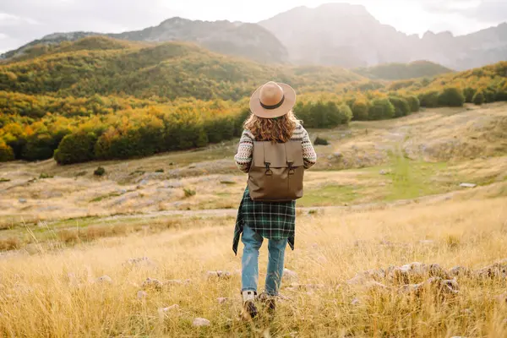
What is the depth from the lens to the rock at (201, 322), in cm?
325.4
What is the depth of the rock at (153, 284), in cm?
464.5
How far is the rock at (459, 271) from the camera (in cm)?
400.8
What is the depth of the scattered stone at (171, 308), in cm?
356.4
